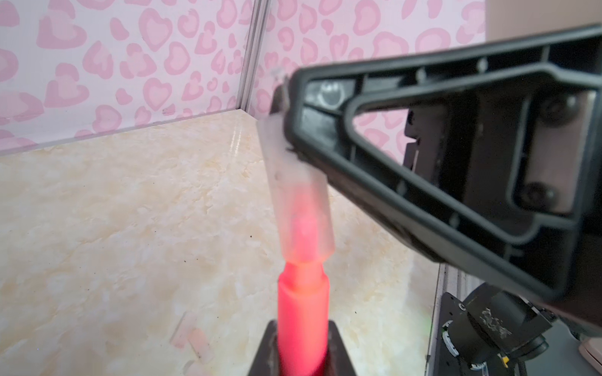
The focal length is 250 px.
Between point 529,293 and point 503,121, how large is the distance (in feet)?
0.141

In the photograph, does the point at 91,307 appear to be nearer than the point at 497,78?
No

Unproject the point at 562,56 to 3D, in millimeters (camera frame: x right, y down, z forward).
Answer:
(66, -31, 65)

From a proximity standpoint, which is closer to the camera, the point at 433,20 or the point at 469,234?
the point at 469,234

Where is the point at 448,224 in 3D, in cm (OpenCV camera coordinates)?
(3.7, 0.9, 6.4)

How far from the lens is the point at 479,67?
6.2 cm

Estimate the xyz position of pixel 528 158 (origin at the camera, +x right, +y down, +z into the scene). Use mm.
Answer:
(63, -8, 70)

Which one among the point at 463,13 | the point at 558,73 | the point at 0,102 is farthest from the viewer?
the point at 463,13

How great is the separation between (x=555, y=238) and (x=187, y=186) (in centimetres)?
51.9

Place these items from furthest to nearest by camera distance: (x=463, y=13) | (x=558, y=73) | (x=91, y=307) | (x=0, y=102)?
1. (x=463, y=13)
2. (x=0, y=102)
3. (x=91, y=307)
4. (x=558, y=73)

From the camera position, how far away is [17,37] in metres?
0.386

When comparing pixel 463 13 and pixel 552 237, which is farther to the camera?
pixel 463 13

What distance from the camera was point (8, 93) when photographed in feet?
1.337

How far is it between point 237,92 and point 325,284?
861mm

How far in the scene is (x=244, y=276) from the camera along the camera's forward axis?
394mm

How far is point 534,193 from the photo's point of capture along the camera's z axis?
67 mm

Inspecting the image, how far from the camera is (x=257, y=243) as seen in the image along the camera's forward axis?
449 mm

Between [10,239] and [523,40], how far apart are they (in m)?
0.506

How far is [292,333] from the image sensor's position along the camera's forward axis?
69mm

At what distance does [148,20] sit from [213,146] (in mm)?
267

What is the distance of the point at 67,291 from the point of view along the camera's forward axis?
0.301 meters

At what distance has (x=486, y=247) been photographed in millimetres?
66
